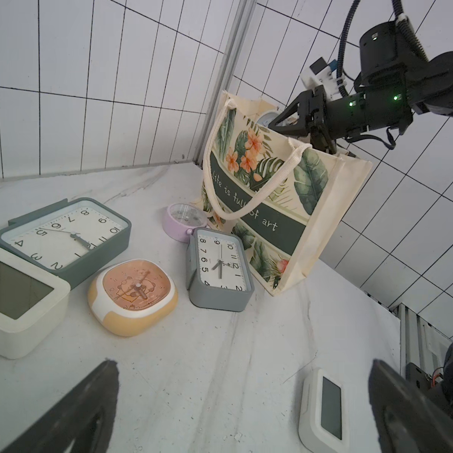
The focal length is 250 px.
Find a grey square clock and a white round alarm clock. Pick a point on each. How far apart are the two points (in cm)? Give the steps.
Grey square clock: at (69, 236), depth ≈ 35.2 cm
White round alarm clock: at (132, 291), depth ≈ 32.5 cm
Gap in the image plane ≈ 11.8 cm
Depth gap = 35.2 − 32.5 = 2.7 cm
Distance = √(gap in the image plane² + depth gap²) = √(11.8² + 2.7²) = 12.1 cm
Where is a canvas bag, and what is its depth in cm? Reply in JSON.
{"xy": [281, 189], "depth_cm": 42.0}
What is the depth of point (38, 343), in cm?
26.6
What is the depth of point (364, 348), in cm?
47.0
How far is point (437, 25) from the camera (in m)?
0.495
